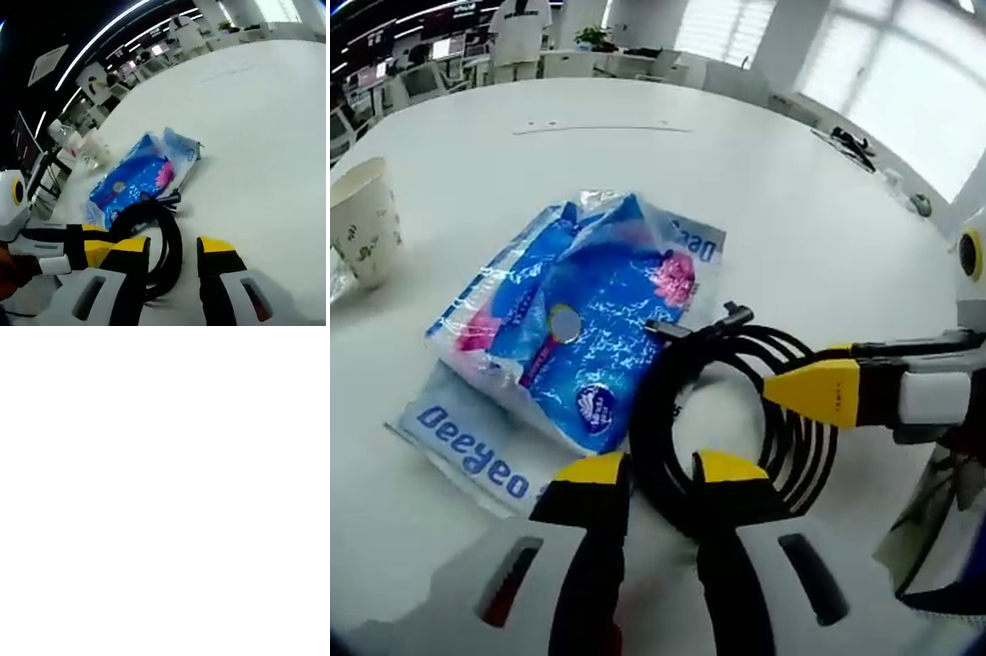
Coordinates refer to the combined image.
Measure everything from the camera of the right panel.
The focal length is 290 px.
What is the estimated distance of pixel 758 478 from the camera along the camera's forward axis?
0.082 m

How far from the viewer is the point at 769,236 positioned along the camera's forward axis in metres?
0.264

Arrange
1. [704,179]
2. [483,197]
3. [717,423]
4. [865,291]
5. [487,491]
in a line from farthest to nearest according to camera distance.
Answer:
1. [704,179]
2. [865,291]
3. [483,197]
4. [717,423]
5. [487,491]

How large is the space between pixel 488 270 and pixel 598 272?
64 mm

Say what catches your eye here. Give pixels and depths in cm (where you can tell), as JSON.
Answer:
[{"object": "white tabletop", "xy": [624, 164], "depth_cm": 28.7}, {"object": "coiled black cable", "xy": [739, 416]}, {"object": "blue wipes pack", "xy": [576, 320], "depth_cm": 14.1}]

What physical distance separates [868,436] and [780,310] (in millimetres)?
122

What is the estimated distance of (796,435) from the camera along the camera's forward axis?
0.144m

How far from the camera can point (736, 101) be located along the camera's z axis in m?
0.885

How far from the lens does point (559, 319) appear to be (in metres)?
0.133

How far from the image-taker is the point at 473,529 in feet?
0.291

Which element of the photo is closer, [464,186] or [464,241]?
[464,241]

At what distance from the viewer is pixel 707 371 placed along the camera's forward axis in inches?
6.47

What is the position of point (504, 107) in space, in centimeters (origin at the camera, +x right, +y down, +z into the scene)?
(-30.6, -43.6, 38.5)

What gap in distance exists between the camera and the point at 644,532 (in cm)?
10.9

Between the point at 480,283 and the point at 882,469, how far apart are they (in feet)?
0.968

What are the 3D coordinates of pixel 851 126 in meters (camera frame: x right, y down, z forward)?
(1.613, -1.683, 1.554)

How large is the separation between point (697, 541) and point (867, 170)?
4.900ft

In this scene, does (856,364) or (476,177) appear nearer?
(856,364)
